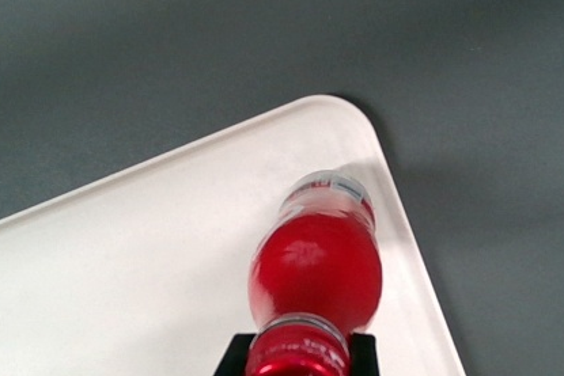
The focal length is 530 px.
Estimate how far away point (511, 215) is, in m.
0.316
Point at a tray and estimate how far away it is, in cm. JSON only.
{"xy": [91, 293], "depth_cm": 35.0}
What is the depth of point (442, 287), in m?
0.327
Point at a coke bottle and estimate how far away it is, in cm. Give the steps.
Position in the image: (311, 266)
Edges: (250, 307), (373, 315)
Span in pixels = sqrt((373 - 250)**2 + (315 - 307)**2) = 123 px
Real span ~ 4.3 cm
Distance = focal length * real span / span in pixels = 530 * 4.3 / 123 = 18.5 cm
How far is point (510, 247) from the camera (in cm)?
31.9
